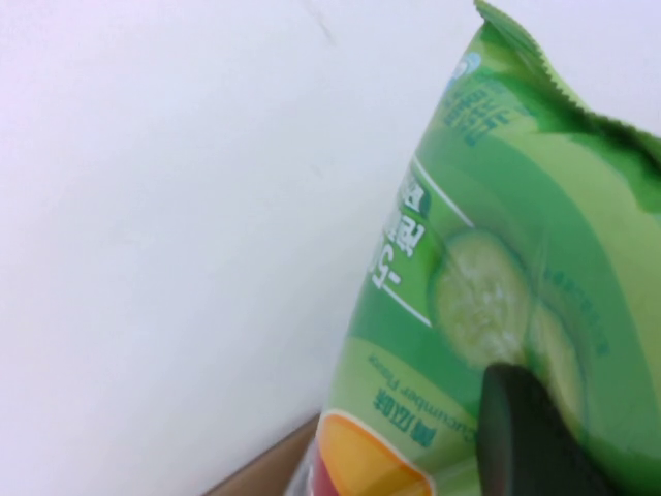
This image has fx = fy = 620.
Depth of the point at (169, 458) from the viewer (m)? 0.369m
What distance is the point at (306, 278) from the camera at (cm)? 34.0cm
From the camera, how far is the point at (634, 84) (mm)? 344mm
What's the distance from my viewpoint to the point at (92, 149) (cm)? 27.4cm
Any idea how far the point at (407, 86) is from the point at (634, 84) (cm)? 13.5cm
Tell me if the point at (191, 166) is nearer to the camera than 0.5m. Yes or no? yes
